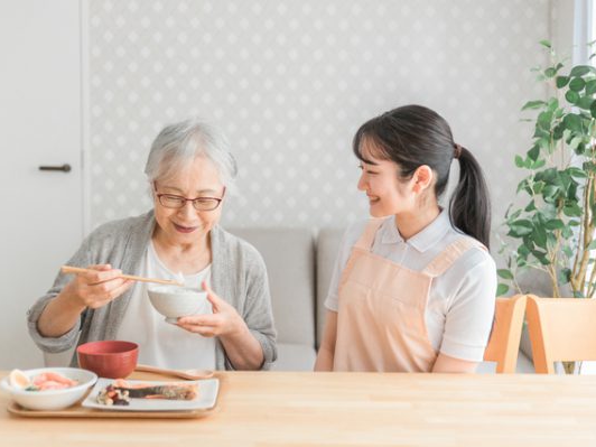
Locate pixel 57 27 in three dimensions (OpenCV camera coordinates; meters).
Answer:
(-1.17, -0.95, 3.48)

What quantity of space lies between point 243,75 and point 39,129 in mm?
1044

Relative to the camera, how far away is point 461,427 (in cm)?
116

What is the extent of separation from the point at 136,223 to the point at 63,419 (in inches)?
29.1

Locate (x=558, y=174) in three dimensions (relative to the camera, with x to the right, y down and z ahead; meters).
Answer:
(0.92, -0.17, 2.52)

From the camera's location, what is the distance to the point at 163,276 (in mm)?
1770

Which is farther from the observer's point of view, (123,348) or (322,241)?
(322,241)

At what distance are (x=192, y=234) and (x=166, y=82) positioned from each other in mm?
1957

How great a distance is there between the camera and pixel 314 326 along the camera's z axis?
3.10 meters

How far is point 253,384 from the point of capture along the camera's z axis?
1.34 metres

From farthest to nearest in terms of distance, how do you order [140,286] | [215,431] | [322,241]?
[322,241] > [140,286] > [215,431]

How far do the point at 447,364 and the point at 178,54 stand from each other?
2.43 metres

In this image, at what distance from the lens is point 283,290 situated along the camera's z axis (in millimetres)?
3086

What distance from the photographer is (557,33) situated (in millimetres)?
3398

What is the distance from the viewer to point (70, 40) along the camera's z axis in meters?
3.48

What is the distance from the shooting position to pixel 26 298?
356 cm

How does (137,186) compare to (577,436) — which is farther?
(137,186)

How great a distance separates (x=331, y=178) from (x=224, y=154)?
182cm

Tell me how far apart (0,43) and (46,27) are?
240mm

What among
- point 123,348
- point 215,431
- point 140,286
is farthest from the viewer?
point 140,286

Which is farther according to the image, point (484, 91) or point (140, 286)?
point (484, 91)

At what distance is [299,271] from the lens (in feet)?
10.2

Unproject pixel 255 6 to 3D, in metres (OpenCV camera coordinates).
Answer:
(-0.20, -1.05, 3.45)
